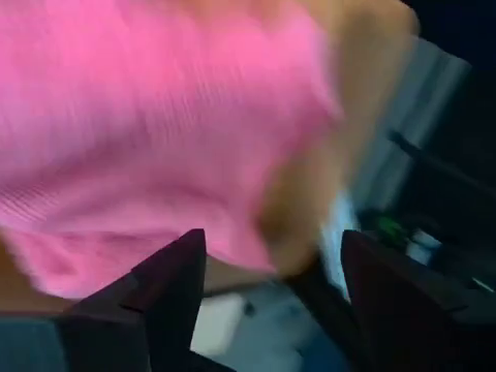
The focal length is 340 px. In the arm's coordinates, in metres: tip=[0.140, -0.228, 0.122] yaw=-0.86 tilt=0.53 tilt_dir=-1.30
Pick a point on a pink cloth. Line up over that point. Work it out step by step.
Pink cloth: at (121, 123)
Spot straight below the gripper: (189, 147)
Gap right in the picture ≈ -0.031 m
Gap up in the picture ≈ 0.020 m
Picture right, in the arm's axes = (cos(yaw), sin(yaw)) = (cos(-0.86), sin(-0.86)) = (0.652, -0.758)
Picture up, in the arm's axes = (-sin(yaw), cos(yaw)) = (0.758, 0.652)
Move = gap right · picture right + gap up · picture up = -0.031 · (0.652, -0.758) + 0.020 · (0.758, 0.652) = (-0.005, 0.037) m
Goal = tip + move = (0.140, -0.228) + (-0.005, 0.037) = (0.135, -0.191) m
Distance to move = √((-0.005)² + 0.037²) = 0.037 m
Lined up before the move (within 0.02 m)? 0.037 ≥ 0.02, so no
